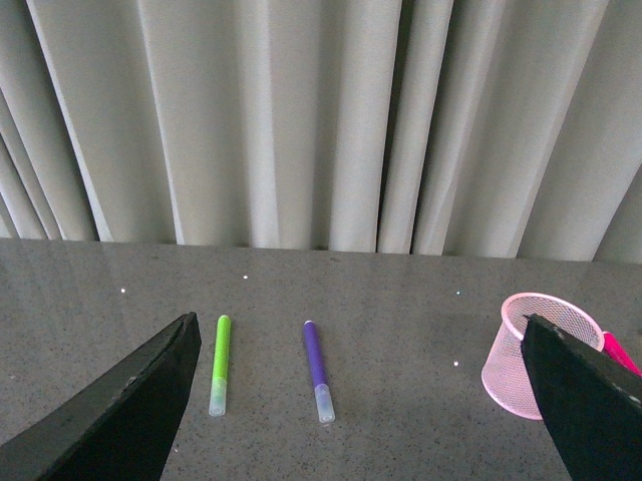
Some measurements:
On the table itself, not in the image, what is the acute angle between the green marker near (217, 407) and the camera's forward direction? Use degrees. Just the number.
10

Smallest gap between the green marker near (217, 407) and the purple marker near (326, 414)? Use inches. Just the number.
3.4

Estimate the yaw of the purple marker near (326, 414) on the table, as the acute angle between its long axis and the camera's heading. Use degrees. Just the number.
11

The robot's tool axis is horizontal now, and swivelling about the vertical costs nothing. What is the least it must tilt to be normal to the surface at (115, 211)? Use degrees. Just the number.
5

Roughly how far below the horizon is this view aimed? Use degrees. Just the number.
30

